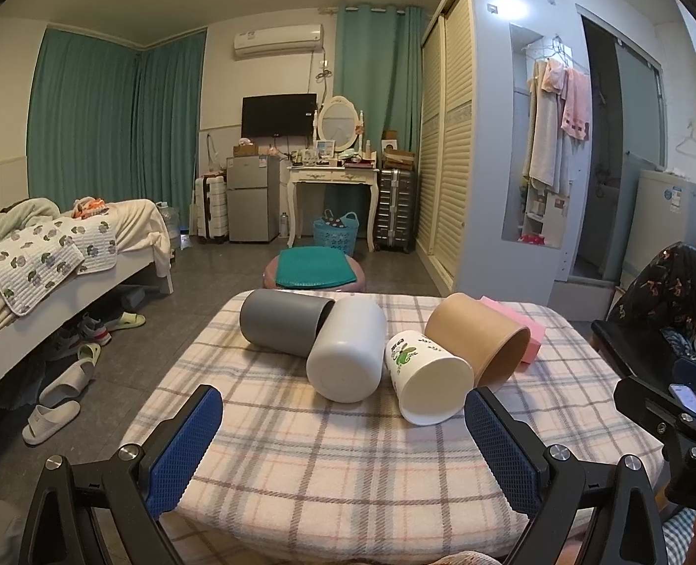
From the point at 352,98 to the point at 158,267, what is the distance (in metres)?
2.21

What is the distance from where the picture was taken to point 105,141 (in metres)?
2.21

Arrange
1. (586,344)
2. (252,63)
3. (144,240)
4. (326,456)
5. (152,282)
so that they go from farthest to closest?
(252,63) > (152,282) > (144,240) > (586,344) > (326,456)

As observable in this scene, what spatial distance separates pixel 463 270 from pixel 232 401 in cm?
137.2

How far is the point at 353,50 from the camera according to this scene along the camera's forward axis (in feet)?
7.49

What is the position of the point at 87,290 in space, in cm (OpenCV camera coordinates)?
(-109.4, 0.9, 93.2)

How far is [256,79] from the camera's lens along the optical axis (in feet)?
8.05

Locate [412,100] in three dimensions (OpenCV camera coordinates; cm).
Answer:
(59.8, -171.1, 244.1)

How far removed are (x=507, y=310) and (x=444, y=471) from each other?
222 millimetres

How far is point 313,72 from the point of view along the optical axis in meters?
2.41

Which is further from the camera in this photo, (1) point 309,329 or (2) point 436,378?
(1) point 309,329

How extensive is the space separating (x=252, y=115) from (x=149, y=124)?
1399 millimetres

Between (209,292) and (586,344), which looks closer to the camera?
(586,344)

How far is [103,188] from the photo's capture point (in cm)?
233.6

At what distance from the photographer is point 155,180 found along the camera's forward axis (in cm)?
288.4

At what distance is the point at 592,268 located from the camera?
72.27 inches

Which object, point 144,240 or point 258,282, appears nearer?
point 144,240

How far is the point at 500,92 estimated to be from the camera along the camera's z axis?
43.15 inches

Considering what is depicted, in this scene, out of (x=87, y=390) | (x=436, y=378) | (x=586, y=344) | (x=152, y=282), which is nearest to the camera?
(x=436, y=378)

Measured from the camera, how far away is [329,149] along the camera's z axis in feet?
8.45

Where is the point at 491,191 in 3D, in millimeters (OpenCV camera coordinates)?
(677, -438, 1286)

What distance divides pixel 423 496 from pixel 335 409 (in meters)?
0.12

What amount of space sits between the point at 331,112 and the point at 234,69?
1200 mm
